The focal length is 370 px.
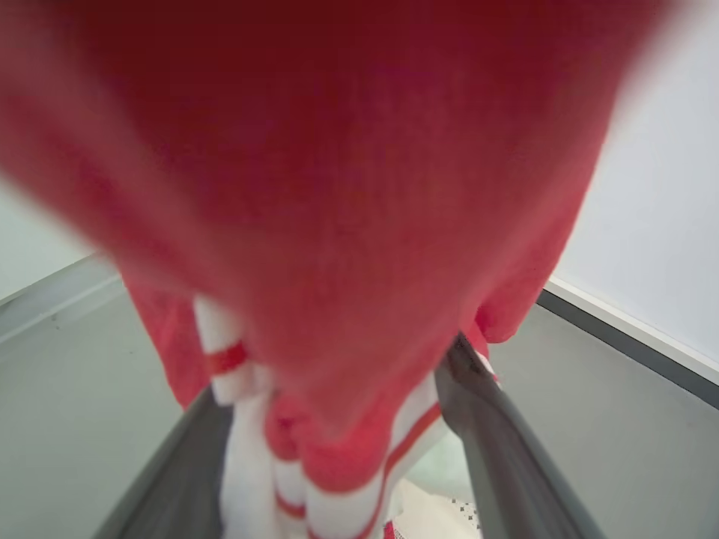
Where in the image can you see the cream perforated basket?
[440, 516]

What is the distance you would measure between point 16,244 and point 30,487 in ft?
1.14

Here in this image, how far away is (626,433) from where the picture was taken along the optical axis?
0.46 metres

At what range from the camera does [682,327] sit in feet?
1.70

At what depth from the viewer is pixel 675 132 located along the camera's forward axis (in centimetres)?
42.0

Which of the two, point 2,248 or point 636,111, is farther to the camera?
point 2,248

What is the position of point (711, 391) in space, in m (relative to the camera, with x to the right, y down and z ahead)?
(0.502, 0.172, 0.487)

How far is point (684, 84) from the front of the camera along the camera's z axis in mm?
392

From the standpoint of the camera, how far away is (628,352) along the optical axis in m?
0.55

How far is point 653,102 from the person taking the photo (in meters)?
0.42

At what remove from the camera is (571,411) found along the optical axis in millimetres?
492

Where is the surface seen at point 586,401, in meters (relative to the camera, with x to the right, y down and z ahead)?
(0.323, 0.189, 0.501)

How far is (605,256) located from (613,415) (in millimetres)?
238

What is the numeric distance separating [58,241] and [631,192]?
0.85 meters

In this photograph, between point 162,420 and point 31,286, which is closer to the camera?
point 162,420

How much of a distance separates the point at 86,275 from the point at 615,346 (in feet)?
2.94

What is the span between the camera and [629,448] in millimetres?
448

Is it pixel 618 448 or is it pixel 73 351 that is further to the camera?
pixel 73 351
